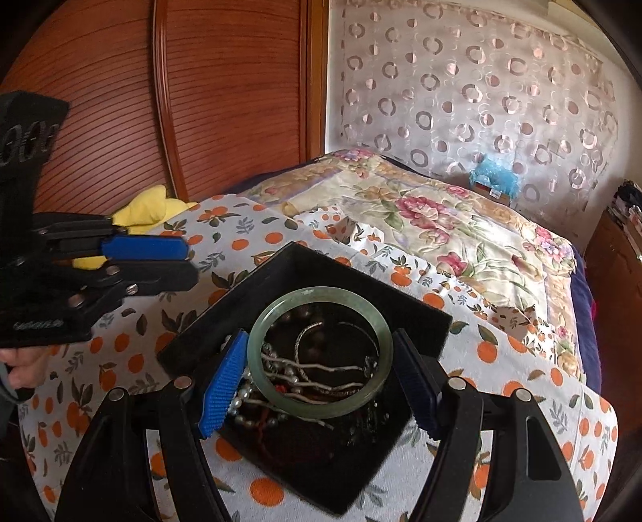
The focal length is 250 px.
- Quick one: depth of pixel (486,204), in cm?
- The camera is 96 cm from pixel (486,204).
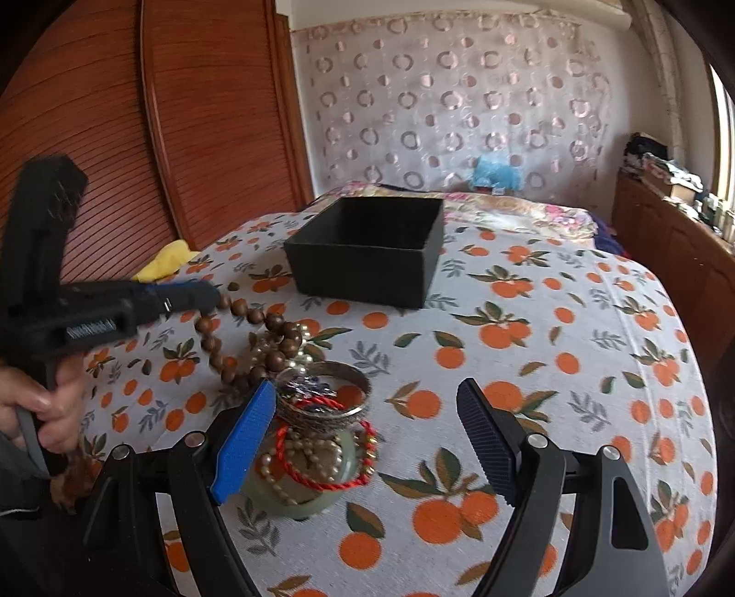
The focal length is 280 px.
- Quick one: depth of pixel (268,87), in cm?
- The camera is 95 cm from pixel (268,87).
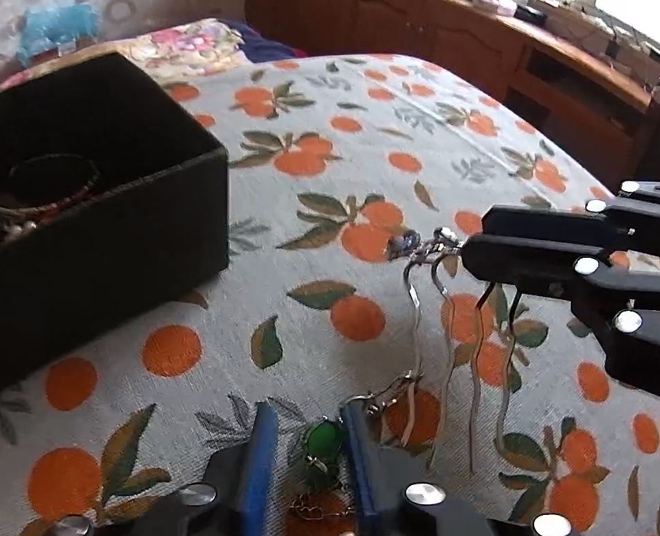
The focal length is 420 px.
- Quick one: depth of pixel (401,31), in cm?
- The camera is 132 cm from pixel (401,31).
